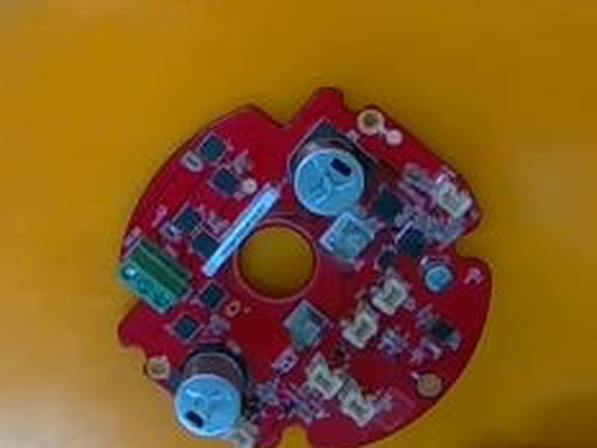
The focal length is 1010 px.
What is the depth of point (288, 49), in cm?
24.8
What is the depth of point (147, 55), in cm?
24.8
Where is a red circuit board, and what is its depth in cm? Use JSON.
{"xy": [385, 308], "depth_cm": 25.1}
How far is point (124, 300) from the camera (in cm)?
26.4
